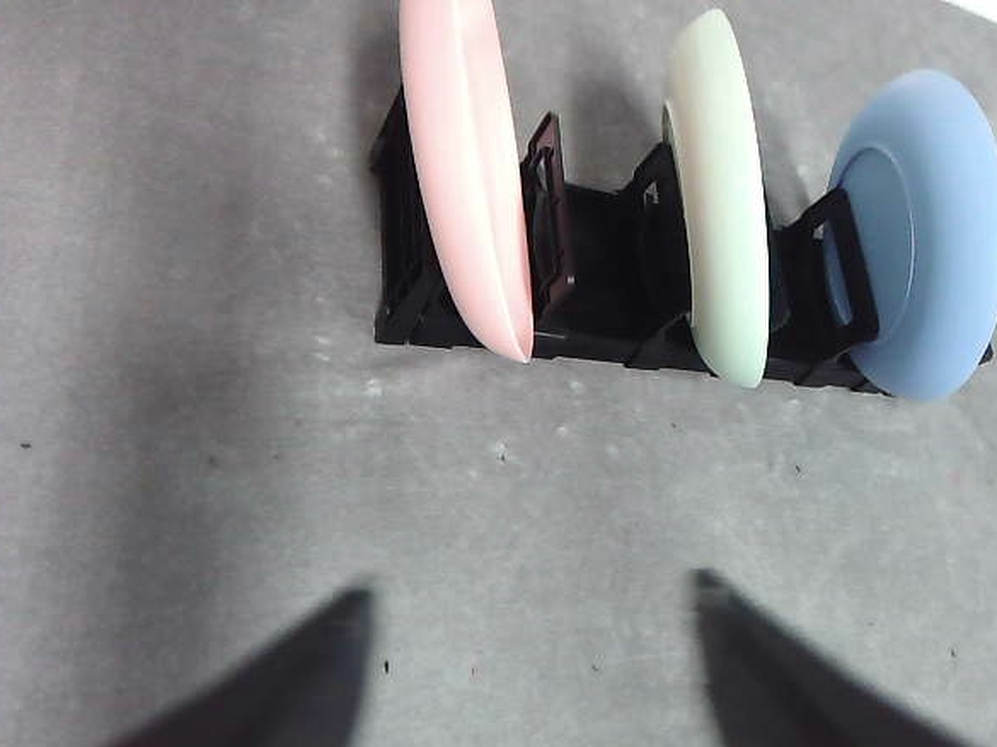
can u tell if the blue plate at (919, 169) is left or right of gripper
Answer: right
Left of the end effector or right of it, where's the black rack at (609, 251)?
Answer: right
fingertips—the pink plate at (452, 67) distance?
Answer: 21.4 cm
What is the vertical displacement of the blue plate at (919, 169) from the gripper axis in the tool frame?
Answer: up 4.7 cm
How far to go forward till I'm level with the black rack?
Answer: 38.5 cm
